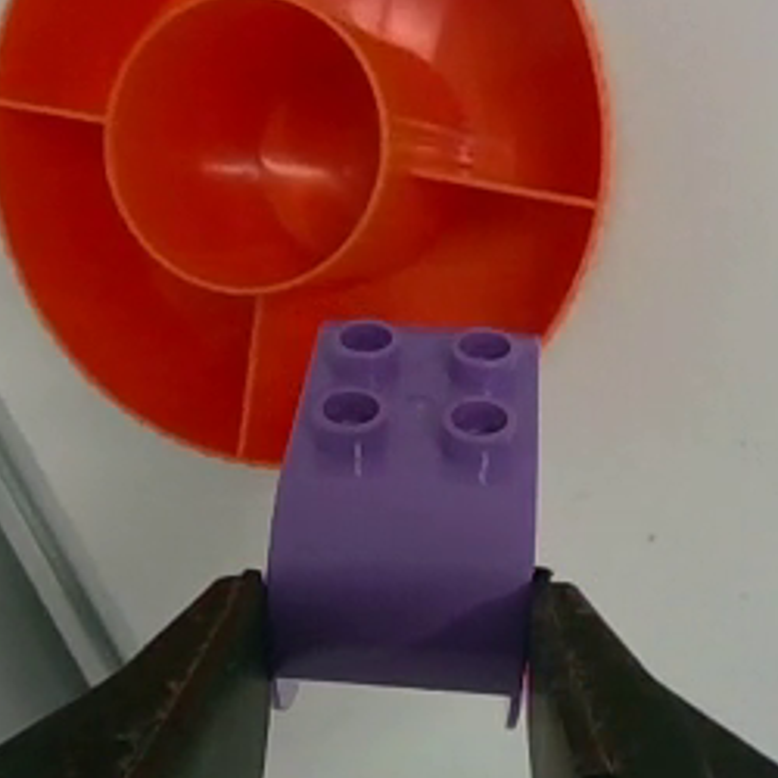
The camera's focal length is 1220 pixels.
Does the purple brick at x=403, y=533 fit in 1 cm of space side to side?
no
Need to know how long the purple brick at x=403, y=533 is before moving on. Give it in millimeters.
50 mm
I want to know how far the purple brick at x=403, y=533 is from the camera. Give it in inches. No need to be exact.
6 in
